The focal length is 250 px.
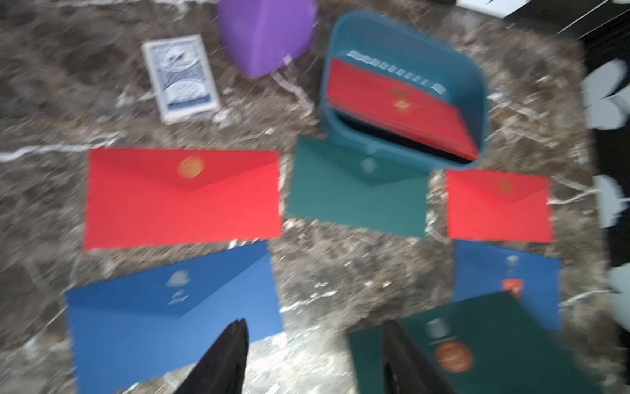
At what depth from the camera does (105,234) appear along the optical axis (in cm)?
27.4

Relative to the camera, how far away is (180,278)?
28.7 centimetres

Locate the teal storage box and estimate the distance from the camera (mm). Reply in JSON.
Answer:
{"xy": [408, 39], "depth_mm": 342}

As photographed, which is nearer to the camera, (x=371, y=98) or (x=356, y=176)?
(x=371, y=98)

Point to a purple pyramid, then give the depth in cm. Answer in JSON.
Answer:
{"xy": [265, 24], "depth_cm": 26.2}

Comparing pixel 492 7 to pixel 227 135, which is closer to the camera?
pixel 227 135

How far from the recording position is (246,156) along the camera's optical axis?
324 mm

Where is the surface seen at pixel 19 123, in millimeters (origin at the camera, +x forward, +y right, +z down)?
(263, -331, -77)

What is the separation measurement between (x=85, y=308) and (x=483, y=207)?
55.9cm

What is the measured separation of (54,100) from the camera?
0.898 feet

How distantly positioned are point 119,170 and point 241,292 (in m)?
0.199

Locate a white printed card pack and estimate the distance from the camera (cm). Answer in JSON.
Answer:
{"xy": [180, 77], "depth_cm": 29.4}

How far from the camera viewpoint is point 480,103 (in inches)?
14.40

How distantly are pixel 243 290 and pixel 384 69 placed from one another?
0.368m

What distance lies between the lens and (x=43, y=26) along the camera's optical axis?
0.912ft

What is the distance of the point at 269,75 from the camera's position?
34.4 centimetres

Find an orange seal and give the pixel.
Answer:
[453, 356]

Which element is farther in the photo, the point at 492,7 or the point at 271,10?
the point at 492,7

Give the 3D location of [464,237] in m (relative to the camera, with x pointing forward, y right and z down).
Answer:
(0.401, 0.238, 0.060)

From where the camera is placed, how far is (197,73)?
0.300 metres

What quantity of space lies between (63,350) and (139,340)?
0.071 metres
